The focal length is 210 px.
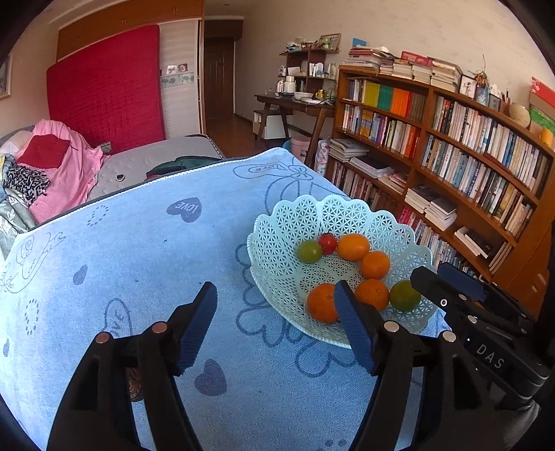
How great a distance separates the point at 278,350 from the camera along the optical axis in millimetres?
181

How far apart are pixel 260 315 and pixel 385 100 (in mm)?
1568

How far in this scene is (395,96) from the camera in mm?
1059

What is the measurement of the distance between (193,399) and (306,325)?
0.414 feet

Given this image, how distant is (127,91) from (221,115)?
309.0 centimetres

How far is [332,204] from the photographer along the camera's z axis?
292 mm

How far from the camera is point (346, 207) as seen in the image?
29.1cm

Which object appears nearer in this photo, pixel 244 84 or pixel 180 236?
pixel 180 236

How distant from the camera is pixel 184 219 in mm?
322

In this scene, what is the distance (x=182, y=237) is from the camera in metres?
0.291

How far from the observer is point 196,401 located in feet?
0.441

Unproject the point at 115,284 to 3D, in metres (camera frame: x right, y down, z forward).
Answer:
(-0.210, 0.073, 0.216)

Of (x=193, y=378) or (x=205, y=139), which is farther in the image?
(x=205, y=139)

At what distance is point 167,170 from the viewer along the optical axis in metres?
0.807

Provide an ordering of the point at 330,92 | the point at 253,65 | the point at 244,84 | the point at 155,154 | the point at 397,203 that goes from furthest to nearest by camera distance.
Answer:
1. the point at 244,84
2. the point at 253,65
3. the point at 330,92
4. the point at 155,154
5. the point at 397,203

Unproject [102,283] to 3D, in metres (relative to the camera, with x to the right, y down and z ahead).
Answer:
(-0.236, 0.074, 0.213)

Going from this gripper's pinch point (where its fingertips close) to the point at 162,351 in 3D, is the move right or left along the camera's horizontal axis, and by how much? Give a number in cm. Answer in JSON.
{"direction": "left", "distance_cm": 4.1}

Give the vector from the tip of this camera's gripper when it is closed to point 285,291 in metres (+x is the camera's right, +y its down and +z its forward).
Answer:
(0.011, 0.029, 0.082)

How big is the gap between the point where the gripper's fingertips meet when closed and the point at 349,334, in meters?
0.058

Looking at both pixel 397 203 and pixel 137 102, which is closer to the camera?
pixel 397 203

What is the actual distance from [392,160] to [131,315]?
1740 mm

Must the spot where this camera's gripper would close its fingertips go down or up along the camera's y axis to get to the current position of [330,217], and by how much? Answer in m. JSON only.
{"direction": "up", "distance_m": 0.052}

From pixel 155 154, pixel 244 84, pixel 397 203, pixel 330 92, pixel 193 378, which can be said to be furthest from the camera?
pixel 244 84

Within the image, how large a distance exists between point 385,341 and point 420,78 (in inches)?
54.13

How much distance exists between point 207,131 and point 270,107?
1536mm

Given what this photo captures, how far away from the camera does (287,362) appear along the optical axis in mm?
171

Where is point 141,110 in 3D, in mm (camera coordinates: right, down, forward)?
(-1719, -1519, 2022)
